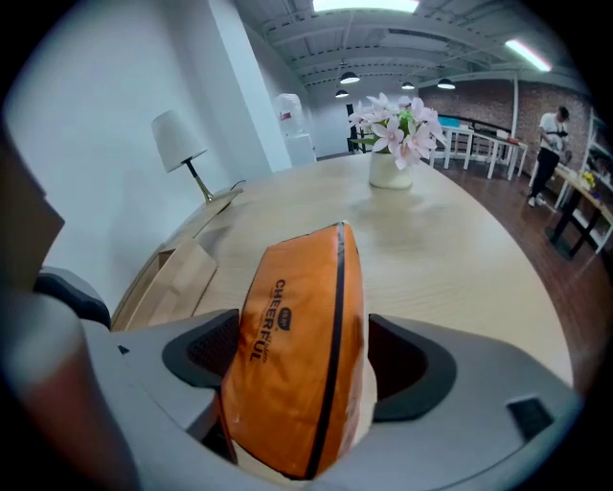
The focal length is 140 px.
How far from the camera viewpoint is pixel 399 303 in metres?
0.13

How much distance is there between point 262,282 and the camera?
0.387ft

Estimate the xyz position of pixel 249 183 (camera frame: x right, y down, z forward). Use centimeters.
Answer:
(-26.6, -28.6, 63.5)

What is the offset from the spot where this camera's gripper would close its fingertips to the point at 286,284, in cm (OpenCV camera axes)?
(-0.7, -2.2, 0.2)

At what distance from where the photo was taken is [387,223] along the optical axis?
0.21 metres

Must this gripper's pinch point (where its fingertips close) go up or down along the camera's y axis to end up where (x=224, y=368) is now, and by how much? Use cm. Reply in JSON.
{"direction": "down", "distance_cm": 3.7}

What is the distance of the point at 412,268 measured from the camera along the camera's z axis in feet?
0.49

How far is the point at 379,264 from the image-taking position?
0.17 meters

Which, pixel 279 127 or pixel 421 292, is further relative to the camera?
pixel 279 127

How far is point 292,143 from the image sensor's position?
4.374 feet

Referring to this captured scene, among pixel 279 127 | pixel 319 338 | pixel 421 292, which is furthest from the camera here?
pixel 279 127

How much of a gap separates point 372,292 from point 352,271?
62mm

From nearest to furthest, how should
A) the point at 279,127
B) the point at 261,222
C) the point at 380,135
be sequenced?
the point at 380,135 → the point at 261,222 → the point at 279,127

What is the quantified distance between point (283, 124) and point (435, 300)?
5.831ft

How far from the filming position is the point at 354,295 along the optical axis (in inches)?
3.80

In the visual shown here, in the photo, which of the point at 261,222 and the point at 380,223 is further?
the point at 261,222

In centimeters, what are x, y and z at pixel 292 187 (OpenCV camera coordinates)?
(-4.0, -17.5, 43.2)

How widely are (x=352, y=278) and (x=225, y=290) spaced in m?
0.19

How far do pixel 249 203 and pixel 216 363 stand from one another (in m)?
0.43

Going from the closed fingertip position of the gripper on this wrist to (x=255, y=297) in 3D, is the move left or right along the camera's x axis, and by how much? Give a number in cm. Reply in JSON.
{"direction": "left", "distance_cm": 3.5}

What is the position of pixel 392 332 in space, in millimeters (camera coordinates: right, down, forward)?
(52, 53, 71)

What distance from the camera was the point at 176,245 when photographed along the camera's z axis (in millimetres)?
201

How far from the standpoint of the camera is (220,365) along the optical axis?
73 mm

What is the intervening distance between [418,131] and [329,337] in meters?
0.32

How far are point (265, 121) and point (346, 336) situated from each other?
1320mm

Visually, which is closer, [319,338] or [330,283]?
[319,338]

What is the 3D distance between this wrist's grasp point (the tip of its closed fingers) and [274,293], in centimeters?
2.2
